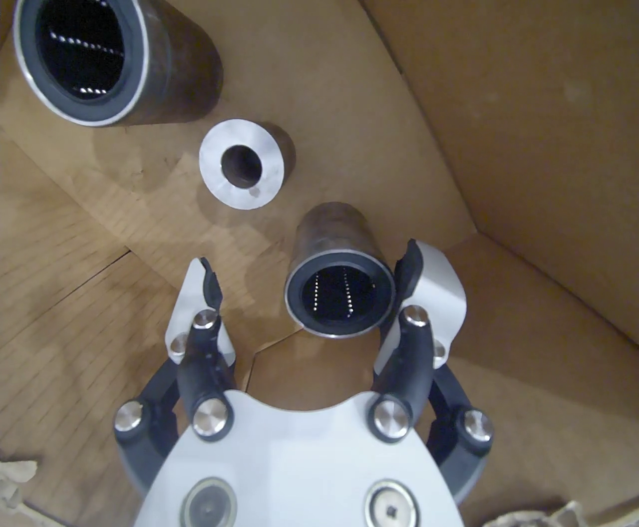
* **distant one of the spot at pixel [405, 16], the box walls at [498, 76]:** the spot at pixel [405, 16]
* **distance from camera to the large dark cylinder bearing at [101, 59]:** 91 millimeters
* **the spot at pixel [491, 34] range from camera:** 58 millimeters
* **farther one between the spot at pixel [299, 319] and the spot at pixel [83, 205]:** the spot at pixel [83, 205]
* **sensor-to-spot at pixel [71, 140] distance:** 142 millimeters
* **the spot at pixel [50, 275] distance from lens:** 129 millimeters
